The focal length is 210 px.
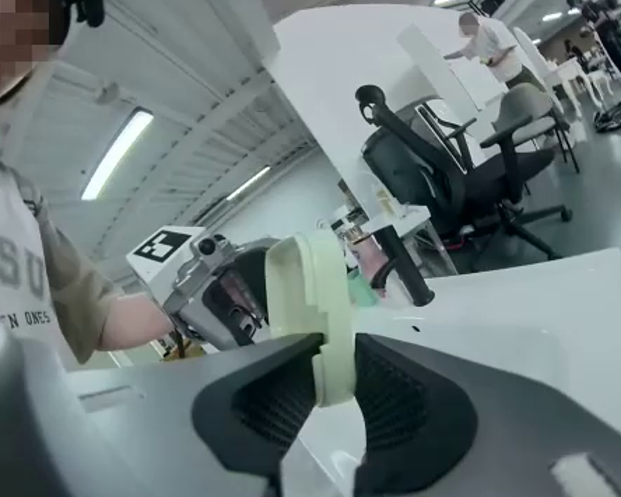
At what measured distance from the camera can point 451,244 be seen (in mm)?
1258

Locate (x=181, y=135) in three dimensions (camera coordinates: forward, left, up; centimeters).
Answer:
(227.8, 167.6, 137.6)

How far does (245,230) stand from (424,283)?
5.07 metres

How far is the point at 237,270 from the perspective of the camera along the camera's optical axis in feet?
0.78

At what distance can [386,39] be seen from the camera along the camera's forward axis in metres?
1.86

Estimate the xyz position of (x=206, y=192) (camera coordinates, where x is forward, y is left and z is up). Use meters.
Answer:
(4.210, 2.223, 1.139)

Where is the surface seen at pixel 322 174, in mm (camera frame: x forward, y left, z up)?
(4897, -265, 1794)

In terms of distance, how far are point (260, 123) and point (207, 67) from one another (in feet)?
5.33

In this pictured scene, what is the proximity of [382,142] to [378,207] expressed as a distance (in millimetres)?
613

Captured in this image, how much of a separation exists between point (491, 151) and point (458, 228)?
0.78 metres

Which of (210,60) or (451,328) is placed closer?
(451,328)

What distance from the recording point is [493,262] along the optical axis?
2.836ft

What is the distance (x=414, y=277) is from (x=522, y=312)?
200mm

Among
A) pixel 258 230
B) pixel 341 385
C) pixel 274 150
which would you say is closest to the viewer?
pixel 341 385

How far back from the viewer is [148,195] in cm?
259.5

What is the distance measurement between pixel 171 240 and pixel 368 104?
1.04 meters

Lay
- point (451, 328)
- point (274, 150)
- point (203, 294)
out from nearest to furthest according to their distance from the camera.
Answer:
point (203, 294) → point (451, 328) → point (274, 150)

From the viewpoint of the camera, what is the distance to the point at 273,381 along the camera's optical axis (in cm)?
7.4

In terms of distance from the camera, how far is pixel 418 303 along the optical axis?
0.39 meters

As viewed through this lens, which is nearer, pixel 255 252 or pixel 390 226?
pixel 255 252

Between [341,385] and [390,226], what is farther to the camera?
[390,226]

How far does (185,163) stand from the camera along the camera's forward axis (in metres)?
2.88

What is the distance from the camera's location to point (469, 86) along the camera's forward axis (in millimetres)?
1437
